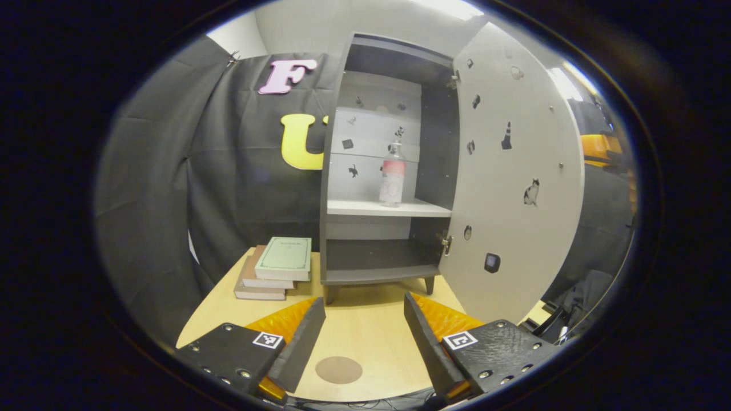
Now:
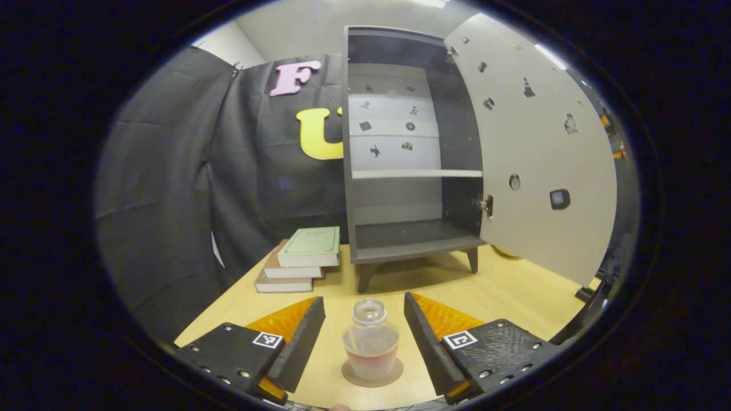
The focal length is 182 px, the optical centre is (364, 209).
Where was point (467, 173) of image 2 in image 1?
[435, 213]
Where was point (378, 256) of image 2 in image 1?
[344, 280]
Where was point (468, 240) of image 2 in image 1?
[427, 270]
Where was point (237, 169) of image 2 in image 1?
[217, 170]
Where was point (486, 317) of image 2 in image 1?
hidden
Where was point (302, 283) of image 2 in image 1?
[277, 293]
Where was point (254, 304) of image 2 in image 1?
[235, 311]
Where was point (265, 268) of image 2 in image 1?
[243, 277]
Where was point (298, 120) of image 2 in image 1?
[282, 124]
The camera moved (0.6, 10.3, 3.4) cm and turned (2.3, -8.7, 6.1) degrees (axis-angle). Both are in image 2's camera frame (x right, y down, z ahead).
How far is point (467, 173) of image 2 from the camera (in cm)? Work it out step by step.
Match in image 1: (435, 213)
Lens distortion: too large to triangulate
Depth by eye ≈ 38.7 cm
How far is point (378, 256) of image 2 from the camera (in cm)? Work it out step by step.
Match in image 1: (344, 280)
Lens distortion: too large to triangulate
Depth by eye ≈ 38.9 cm
